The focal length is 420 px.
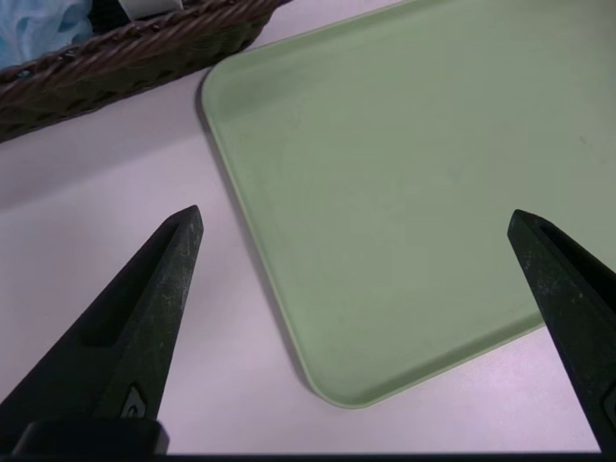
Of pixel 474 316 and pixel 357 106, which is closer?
pixel 474 316

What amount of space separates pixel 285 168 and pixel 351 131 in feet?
0.191

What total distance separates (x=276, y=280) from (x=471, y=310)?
0.143 m

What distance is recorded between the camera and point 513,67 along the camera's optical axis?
331mm

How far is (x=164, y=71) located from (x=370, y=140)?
156 millimetres

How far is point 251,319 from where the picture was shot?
292 mm

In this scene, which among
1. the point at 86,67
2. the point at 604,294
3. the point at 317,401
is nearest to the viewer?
the point at 604,294

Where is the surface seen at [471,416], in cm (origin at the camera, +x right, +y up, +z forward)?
(11.5, -13.1, 28.5)

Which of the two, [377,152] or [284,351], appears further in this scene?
[377,152]

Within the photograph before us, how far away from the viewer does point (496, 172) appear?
0.315 meters

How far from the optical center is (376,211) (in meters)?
0.307

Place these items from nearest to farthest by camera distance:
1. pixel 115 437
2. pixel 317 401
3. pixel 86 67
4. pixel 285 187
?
pixel 115 437, pixel 86 67, pixel 317 401, pixel 285 187

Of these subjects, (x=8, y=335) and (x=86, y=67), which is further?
(x=8, y=335)

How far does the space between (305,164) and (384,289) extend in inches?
4.27

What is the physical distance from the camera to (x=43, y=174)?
305 mm

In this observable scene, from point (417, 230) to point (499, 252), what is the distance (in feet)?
0.212

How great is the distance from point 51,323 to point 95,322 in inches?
9.92

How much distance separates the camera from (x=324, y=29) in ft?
1.059

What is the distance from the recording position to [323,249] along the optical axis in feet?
0.986

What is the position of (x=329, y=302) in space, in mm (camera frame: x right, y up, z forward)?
(16, -51, 294)

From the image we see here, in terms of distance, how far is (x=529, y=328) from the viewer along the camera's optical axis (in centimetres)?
29.4

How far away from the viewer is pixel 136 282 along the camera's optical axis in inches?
3.56

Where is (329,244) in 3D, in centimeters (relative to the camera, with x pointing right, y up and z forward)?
(1.6, -1.0, 30.1)
